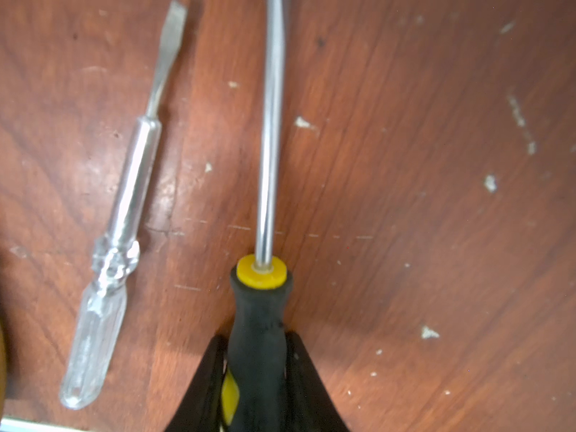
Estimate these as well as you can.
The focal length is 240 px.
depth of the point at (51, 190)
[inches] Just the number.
2.4

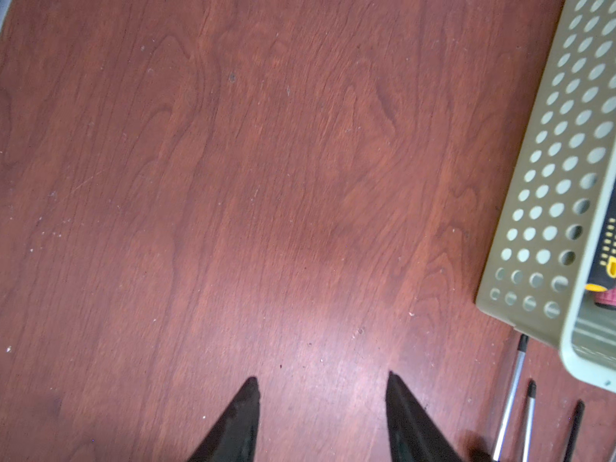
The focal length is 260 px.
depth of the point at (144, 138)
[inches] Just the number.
8.0

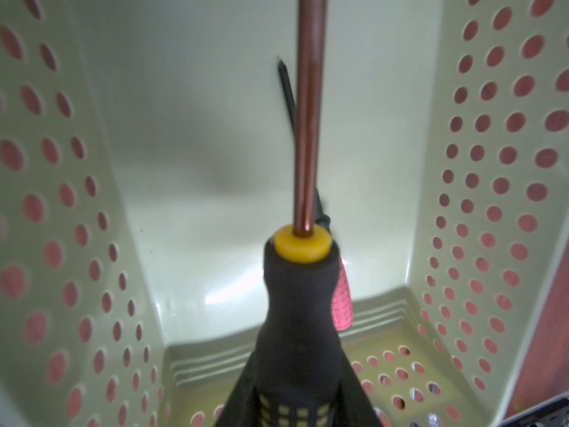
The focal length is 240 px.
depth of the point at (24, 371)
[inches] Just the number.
2.9

